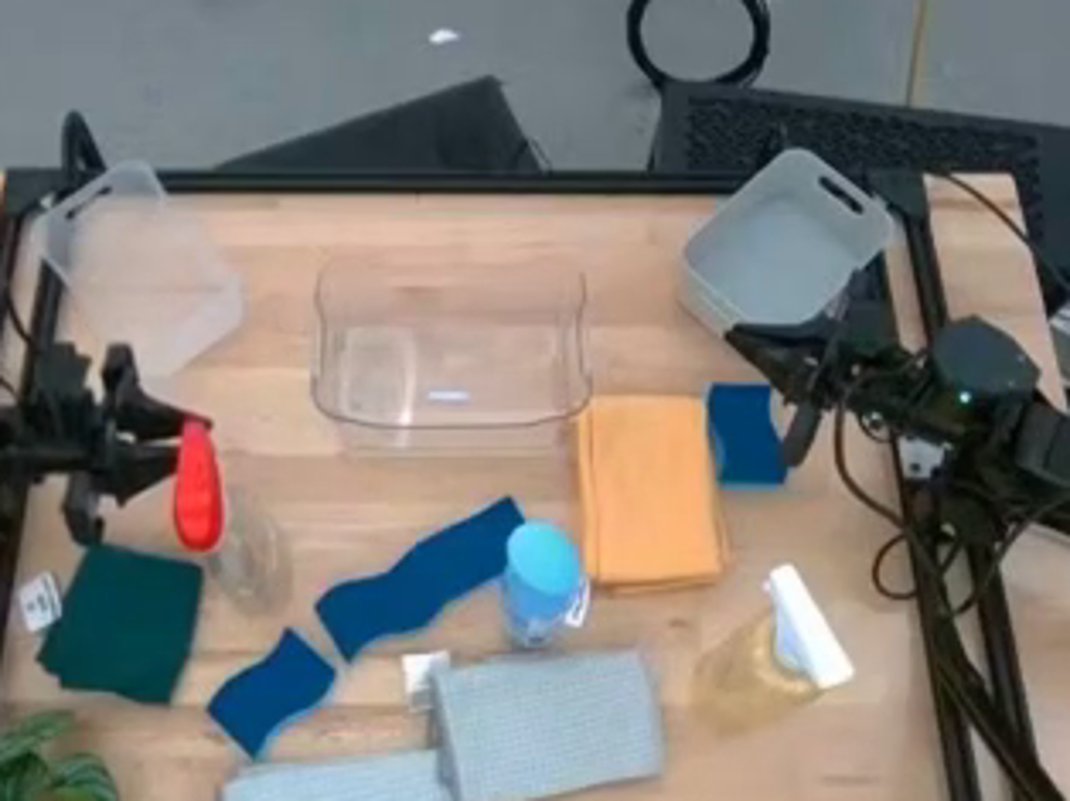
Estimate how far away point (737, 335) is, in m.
0.941
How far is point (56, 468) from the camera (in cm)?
86.9
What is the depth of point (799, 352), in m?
0.910
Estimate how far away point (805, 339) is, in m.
0.925
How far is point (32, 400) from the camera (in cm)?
87.8
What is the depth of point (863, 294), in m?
0.934
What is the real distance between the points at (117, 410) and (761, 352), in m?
0.546
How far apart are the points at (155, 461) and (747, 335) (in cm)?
50.8
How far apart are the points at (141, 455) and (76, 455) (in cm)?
5.1
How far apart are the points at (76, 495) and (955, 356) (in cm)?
66.7
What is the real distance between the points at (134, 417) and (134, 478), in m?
0.056
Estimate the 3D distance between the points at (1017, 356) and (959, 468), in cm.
14.6
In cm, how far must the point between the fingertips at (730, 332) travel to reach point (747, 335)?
1.7
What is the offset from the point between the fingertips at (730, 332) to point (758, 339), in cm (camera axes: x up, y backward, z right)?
-0.6, 1.7, 1.9
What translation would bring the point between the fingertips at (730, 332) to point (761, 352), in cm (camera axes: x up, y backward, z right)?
-1.8, 2.0, 2.1
